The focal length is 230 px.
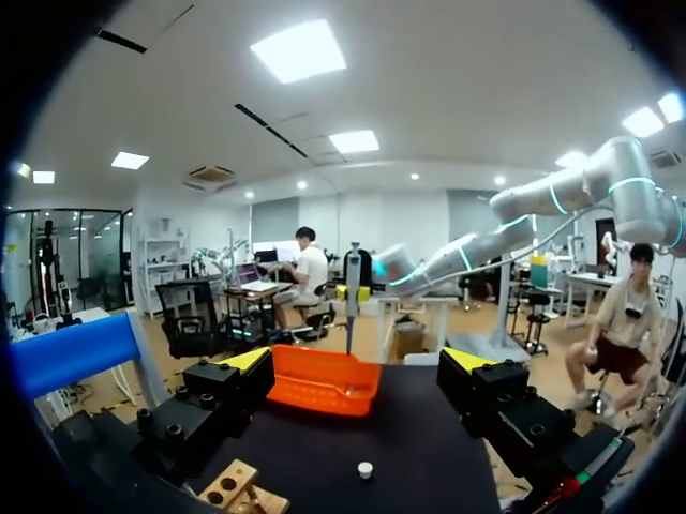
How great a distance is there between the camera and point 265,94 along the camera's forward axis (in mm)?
1584

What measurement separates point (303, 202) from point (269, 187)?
3.903 feet

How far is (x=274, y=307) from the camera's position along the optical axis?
8.445ft

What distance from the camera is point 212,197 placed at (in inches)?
187.72

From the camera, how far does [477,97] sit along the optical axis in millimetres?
1551

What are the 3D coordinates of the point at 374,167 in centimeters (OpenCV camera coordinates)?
(36.2, -174.5, 368.8)

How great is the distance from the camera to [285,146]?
112.52 inches

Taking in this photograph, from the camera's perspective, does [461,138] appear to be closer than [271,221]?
Yes

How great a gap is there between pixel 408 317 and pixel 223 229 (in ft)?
16.88

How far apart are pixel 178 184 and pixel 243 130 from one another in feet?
8.41

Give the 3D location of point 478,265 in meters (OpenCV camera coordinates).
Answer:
(0.361, -0.008, 0.591)

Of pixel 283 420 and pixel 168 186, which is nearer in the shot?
pixel 283 420

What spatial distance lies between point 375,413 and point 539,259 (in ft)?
14.24

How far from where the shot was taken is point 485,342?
2.09 metres

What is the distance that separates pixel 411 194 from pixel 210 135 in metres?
4.30

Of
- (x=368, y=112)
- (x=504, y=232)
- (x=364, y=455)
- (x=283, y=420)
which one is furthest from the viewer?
(x=368, y=112)

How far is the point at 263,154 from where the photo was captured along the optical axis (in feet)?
9.93

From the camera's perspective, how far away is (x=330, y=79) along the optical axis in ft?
4.92

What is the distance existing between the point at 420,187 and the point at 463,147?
2.18 meters

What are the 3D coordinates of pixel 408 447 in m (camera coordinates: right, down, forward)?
(0.100, 0.326, 0.310)

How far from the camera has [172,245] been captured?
3.68 metres

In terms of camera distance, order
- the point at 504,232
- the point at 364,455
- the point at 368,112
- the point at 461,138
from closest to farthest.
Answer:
the point at 364,455
the point at 504,232
the point at 368,112
the point at 461,138

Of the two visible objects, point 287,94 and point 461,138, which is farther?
point 461,138
